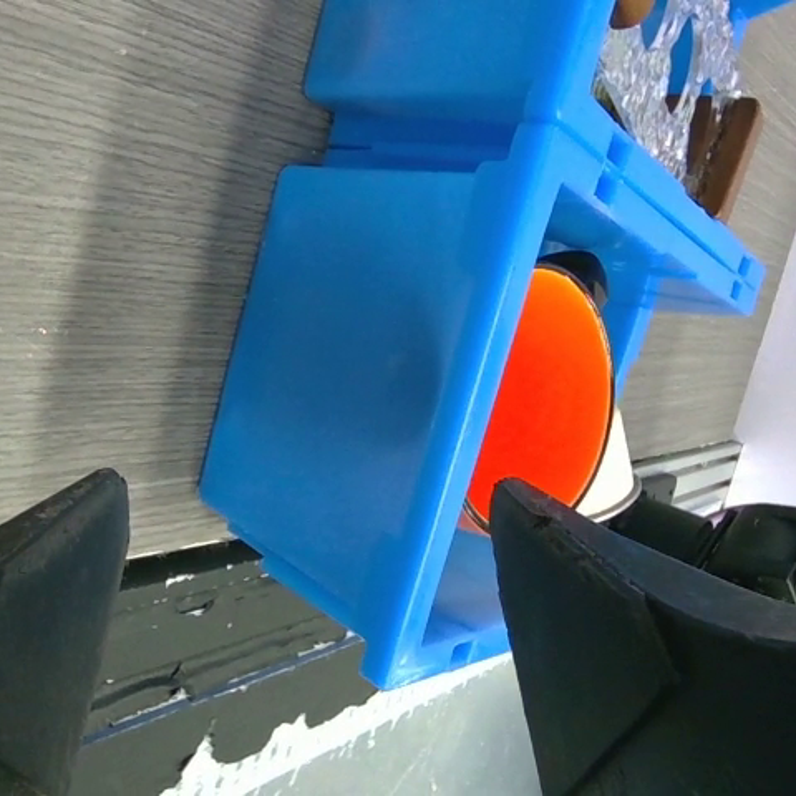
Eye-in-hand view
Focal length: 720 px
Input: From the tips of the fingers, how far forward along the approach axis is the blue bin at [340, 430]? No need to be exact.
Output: approx. 5 centimetres
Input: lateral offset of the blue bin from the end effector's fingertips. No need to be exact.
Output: 1 centimetre right
